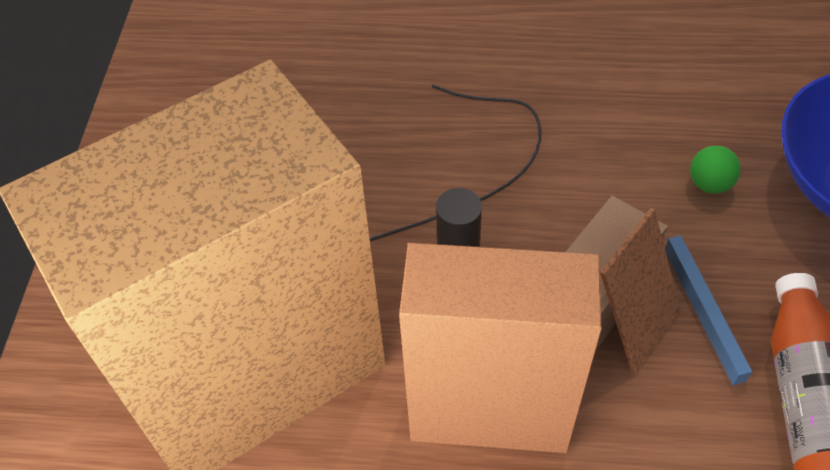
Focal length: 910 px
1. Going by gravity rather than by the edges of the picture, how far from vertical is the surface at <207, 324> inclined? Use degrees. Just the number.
0
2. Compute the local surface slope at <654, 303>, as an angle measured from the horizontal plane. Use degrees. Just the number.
66
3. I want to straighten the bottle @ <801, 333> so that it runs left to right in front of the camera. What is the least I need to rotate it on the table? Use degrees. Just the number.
86
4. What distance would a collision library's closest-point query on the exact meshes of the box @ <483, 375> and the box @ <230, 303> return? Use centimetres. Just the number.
3
